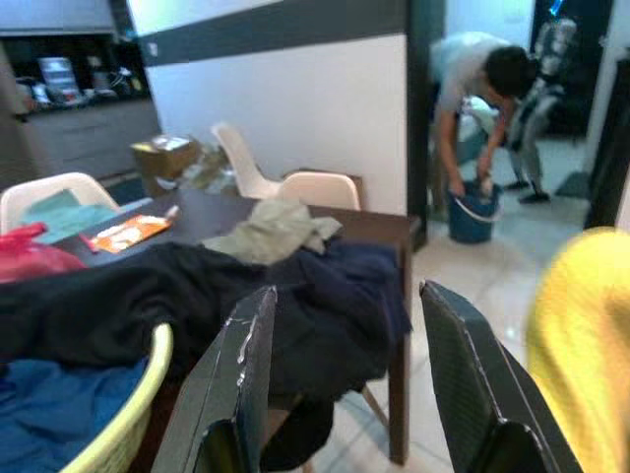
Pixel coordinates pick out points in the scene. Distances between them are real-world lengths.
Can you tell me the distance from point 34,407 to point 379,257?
0.443 meters

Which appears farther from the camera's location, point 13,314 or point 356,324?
point 356,324

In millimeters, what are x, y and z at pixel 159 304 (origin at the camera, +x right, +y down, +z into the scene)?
(-159, 68, 396)

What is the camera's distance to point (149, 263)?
41.8 centimetres

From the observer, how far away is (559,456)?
6.1 cm

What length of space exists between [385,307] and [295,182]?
497mm

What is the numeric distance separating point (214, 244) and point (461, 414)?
0.598m

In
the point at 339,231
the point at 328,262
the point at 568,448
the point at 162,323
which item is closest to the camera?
the point at 568,448

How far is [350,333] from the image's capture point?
492 mm

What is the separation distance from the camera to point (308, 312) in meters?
0.478

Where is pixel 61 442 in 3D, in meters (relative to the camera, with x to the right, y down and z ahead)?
(-0.215, 0.173, 0.330)

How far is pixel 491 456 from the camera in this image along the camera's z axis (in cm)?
7.0

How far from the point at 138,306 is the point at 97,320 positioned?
4.3cm

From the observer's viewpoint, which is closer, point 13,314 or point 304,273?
point 13,314

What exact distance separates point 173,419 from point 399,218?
2.425ft

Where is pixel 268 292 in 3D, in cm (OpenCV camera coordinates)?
(-1.3, 1.5, 10.4)

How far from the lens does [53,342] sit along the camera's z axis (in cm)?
38.7

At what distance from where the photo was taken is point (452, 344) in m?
0.087

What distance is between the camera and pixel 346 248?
2.145ft

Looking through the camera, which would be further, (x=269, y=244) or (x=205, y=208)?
(x=205, y=208)

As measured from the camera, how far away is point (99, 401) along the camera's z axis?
34.3cm

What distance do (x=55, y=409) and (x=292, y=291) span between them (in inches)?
10.14

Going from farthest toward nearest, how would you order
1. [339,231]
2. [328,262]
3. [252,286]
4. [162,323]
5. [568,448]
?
1. [339,231]
2. [328,262]
3. [252,286]
4. [162,323]
5. [568,448]
